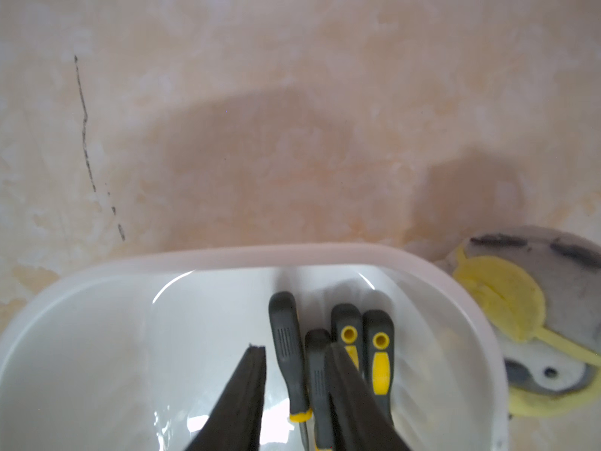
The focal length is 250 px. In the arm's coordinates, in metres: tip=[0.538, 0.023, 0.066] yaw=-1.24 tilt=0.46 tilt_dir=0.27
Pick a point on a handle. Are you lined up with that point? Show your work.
Handle: at (283, 311)
Spot straight below the gripper: (290, 331)
Gap right in the picture ≈ -0.004 m
Gap up in the picture ≈ 0.010 m
Picture right, in the arm's axes = (cos(yaw), sin(yaw)) = (cos(-1.24), sin(-1.24)) = (0.325, -0.946)
Picture up, in the arm's axes = (-sin(yaw), cos(yaw)) = (0.946, 0.325)
Move = gap right × picture right + gap up × picture up = -0.004 × (0.325, -0.946) + 0.010 × (0.946, 0.325) = (0.008, 0.007) m
Goal = tip + move = (0.538, 0.023) + (0.008, 0.007) = (0.546, 0.030) m
Distance to move = √(0.008² + 0.007²) = 0.011 m
Lined up (within 0.02 m)? 0.011 < 0.02, so yes
